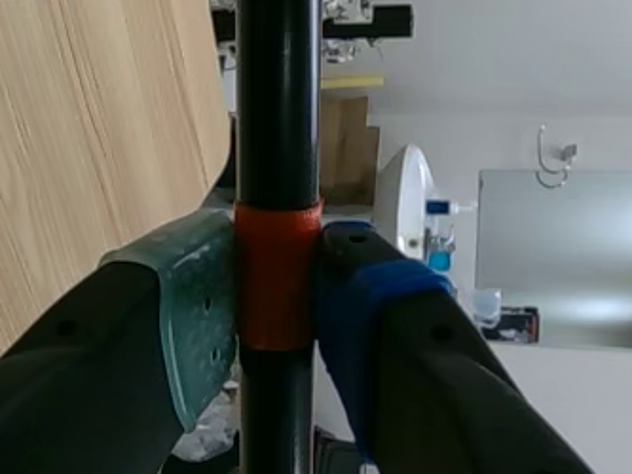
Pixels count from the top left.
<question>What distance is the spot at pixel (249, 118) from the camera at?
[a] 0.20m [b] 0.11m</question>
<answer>[b] 0.11m</answer>
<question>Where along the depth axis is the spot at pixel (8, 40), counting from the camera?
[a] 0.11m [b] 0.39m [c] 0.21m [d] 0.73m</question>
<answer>[b] 0.39m</answer>
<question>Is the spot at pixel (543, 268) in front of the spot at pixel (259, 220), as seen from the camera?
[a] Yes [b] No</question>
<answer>[b] No</answer>
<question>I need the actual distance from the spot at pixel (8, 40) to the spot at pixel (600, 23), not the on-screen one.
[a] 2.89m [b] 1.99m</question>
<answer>[b] 1.99m</answer>
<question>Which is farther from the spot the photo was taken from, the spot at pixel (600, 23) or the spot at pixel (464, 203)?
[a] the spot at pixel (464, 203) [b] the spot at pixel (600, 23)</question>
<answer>[a] the spot at pixel (464, 203)</answer>
